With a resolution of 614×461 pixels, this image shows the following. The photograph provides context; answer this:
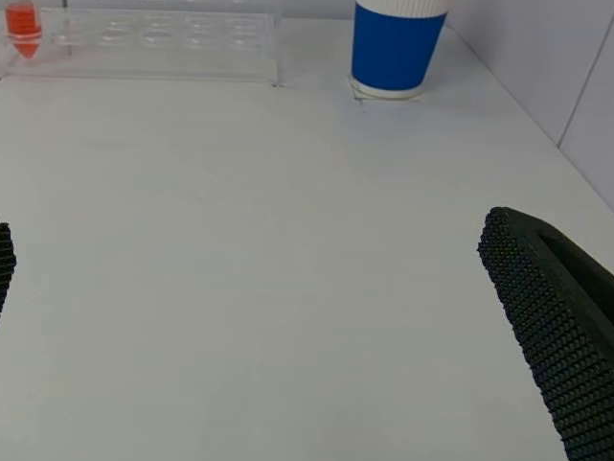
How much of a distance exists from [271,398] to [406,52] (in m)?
0.324

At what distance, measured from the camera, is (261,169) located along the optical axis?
0.415 meters

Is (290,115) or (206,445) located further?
(290,115)

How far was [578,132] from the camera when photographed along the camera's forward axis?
0.465 m

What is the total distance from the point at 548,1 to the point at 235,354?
38.0cm

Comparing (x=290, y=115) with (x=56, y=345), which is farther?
(x=290, y=115)

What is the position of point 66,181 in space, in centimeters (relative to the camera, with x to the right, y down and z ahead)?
(-15.1, -3.1, 37.5)

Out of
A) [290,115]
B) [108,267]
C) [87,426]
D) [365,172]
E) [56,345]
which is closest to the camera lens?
[87,426]

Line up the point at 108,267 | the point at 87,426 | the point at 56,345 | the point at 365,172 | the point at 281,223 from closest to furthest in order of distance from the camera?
the point at 87,426 < the point at 56,345 < the point at 108,267 < the point at 281,223 < the point at 365,172

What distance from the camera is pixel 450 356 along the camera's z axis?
11.79 inches

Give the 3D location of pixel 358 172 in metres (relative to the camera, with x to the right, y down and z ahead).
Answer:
(0.032, -0.037, 0.424)

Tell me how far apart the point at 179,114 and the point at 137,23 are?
0.184 meters

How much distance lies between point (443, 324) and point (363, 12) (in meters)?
0.276

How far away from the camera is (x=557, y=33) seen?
493 millimetres

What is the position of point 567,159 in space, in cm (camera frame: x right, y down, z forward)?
(17.8, -4.9, 47.3)

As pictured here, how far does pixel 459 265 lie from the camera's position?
0.357 meters

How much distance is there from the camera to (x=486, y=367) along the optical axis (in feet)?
0.975

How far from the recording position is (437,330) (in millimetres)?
313

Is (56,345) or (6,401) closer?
(6,401)

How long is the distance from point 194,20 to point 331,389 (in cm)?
43.2

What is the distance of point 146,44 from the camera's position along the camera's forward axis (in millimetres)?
534

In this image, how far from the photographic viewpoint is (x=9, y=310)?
28.0 centimetres

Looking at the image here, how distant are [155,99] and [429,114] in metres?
0.214
